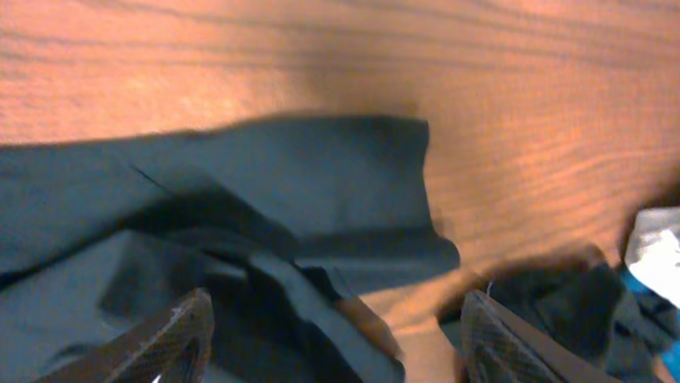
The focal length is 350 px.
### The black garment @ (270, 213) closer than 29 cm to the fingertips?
Yes.

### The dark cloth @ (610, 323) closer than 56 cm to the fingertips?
Yes.

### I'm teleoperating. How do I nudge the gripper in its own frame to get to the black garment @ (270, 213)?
Left: 4.6 cm, then down: 4.1 cm, then forward: 13.5 cm.

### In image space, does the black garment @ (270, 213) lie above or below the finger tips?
Above.

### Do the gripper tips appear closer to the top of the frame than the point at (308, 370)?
Yes.

